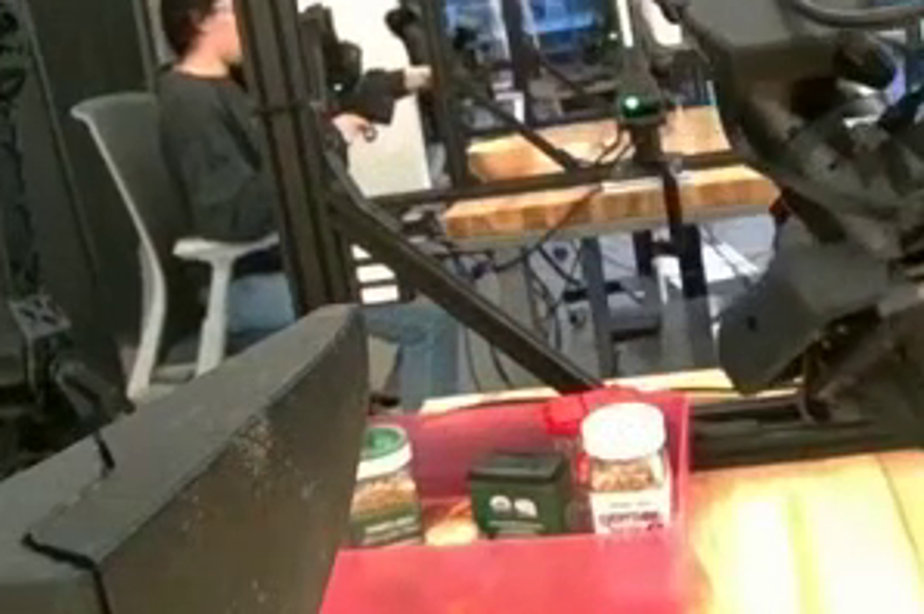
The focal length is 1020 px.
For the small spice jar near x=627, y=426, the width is 1.6 inches.
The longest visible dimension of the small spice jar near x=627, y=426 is 2.7 inches.
